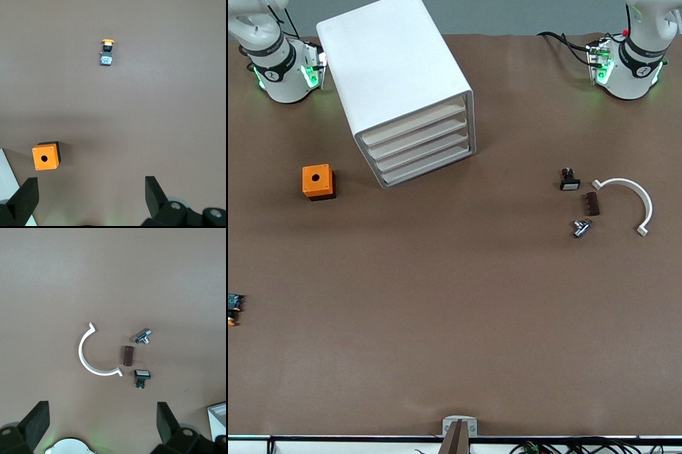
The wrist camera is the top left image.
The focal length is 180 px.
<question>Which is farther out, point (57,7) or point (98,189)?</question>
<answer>point (98,189)</answer>
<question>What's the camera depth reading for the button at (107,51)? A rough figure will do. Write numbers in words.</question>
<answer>twenty-three inches</answer>
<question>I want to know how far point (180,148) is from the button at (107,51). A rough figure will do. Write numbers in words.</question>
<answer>seventeen inches</answer>
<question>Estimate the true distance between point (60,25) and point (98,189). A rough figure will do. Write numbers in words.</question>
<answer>twenty-three inches</answer>
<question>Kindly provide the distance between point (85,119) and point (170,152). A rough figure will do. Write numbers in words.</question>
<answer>thirteen inches</answer>
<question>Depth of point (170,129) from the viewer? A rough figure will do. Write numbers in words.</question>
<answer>twenty-five inches</answer>
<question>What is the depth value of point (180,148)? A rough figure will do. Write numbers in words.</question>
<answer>twenty-six inches</answer>
